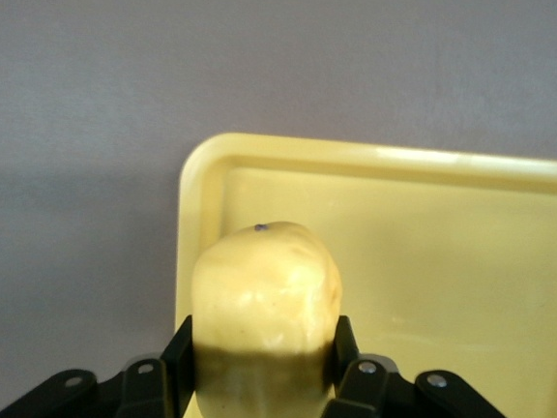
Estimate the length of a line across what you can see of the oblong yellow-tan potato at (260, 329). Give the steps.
True size ≈ 5.2 cm
Edge pixels: (192, 329), (336, 329)
Apparent size = 336 − 192 = 144 px
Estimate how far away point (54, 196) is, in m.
0.292
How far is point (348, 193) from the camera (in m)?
0.285
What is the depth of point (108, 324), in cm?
30.7
